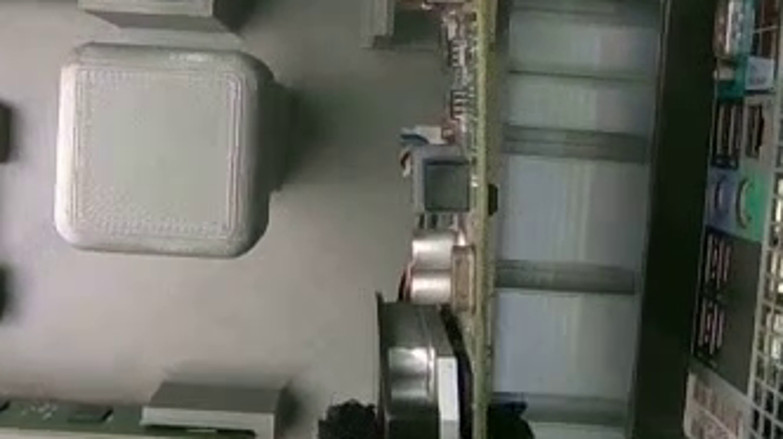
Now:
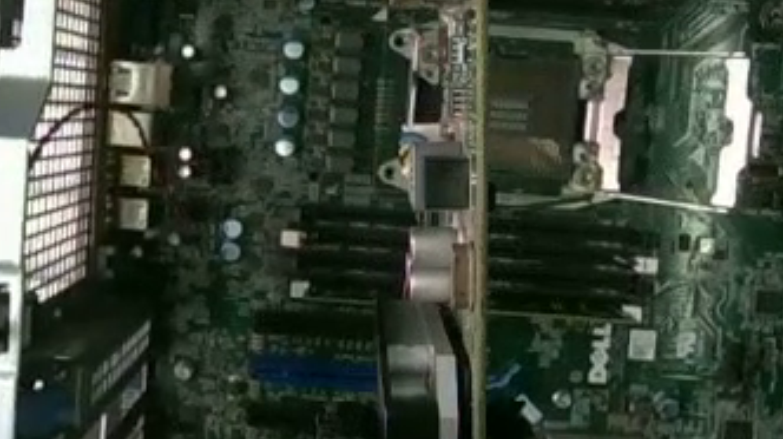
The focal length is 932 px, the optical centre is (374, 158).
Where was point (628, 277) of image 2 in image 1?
out of view
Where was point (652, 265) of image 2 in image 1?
out of view
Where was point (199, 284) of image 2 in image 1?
out of view
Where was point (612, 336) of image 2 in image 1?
out of view
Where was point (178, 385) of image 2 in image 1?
out of view
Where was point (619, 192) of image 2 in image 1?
out of view
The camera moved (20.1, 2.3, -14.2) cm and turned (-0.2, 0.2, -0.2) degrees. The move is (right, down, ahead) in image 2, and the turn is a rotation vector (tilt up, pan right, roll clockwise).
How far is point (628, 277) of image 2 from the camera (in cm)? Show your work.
In image 1: out of view, so can't triangulate
Depth ≈ 39.8 cm
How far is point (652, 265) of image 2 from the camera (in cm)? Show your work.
In image 1: out of view, so can't triangulate
Depth ≈ 38.8 cm
